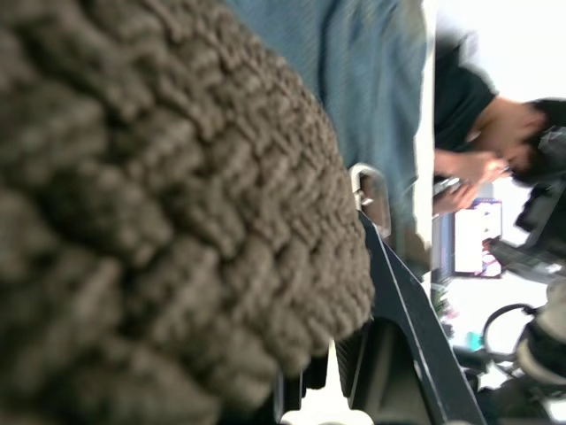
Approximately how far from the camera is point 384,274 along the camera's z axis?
6.7 centimetres

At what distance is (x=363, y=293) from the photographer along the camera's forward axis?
62mm

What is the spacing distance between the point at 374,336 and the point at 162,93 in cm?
5.2

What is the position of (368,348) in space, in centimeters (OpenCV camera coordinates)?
(1.6, 2.5, 6.3)

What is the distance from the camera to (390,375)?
61 millimetres

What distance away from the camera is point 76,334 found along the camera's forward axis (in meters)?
0.039

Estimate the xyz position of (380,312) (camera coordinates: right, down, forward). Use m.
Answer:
(0.017, 0.018, 0.061)

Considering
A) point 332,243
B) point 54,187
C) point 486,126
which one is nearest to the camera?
point 54,187

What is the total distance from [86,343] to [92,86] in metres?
0.031

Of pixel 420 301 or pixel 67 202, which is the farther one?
pixel 420 301

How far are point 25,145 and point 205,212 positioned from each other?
2.2 cm

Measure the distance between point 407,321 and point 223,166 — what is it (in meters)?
0.040

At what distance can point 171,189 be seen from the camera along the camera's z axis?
0.156 ft

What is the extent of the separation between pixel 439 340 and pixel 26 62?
0.073 metres

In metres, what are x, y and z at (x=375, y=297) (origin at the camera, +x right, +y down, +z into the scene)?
(0.017, 0.016, 0.063)

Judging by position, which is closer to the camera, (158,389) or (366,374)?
(158,389)

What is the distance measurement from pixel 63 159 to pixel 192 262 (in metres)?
0.020

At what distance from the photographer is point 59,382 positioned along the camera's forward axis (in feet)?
0.123

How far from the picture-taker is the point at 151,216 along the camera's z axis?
4.5cm

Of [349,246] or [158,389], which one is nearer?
[158,389]

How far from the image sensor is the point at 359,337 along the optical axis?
63 mm

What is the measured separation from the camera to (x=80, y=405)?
0.038 m

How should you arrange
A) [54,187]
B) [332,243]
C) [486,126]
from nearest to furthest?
[54,187]
[332,243]
[486,126]
